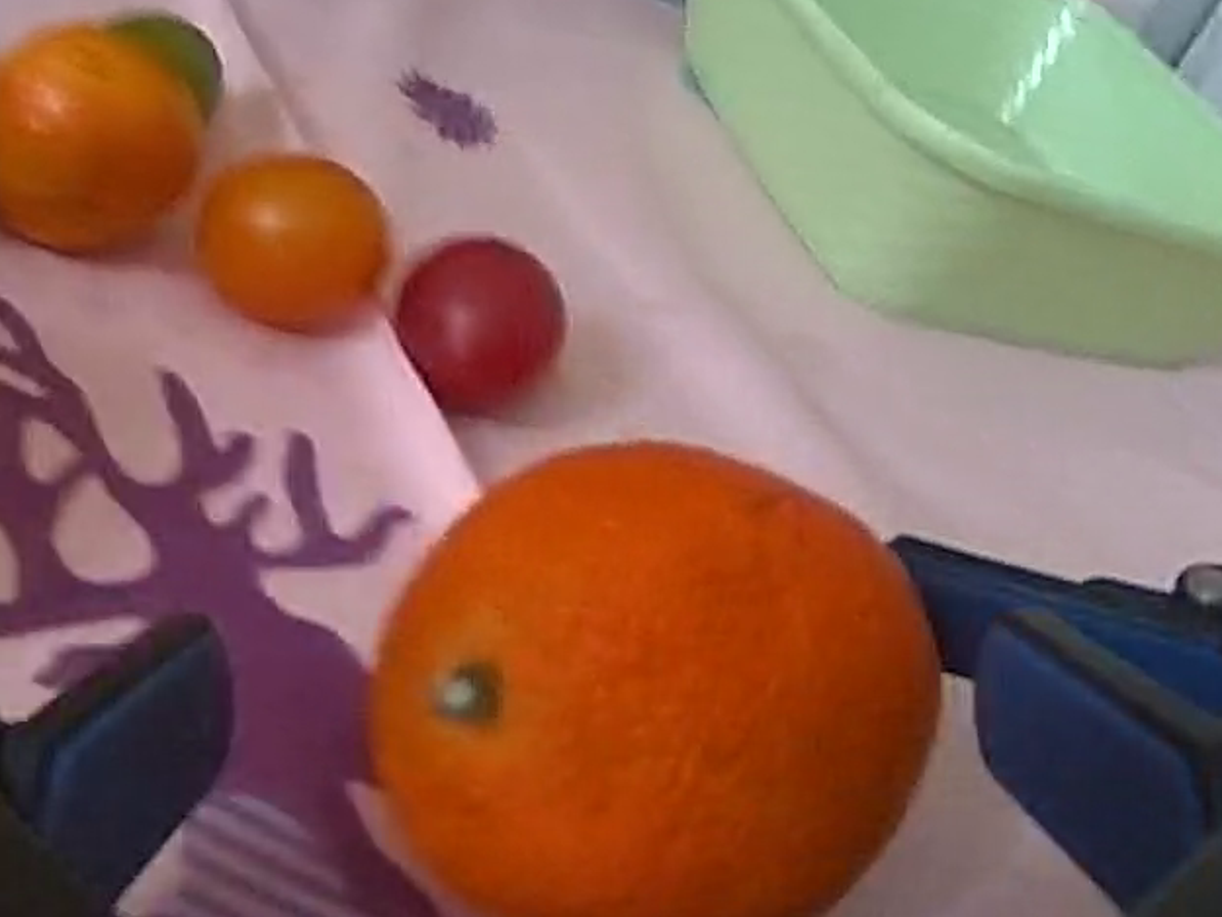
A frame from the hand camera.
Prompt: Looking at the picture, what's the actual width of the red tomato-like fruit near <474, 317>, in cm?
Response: 2.8cm

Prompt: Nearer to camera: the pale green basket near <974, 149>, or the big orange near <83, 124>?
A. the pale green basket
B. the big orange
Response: B.

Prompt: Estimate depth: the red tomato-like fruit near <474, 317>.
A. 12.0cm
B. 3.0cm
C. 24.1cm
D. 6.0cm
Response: C.

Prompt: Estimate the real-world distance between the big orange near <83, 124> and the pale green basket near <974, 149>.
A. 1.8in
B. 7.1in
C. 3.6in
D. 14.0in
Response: B.

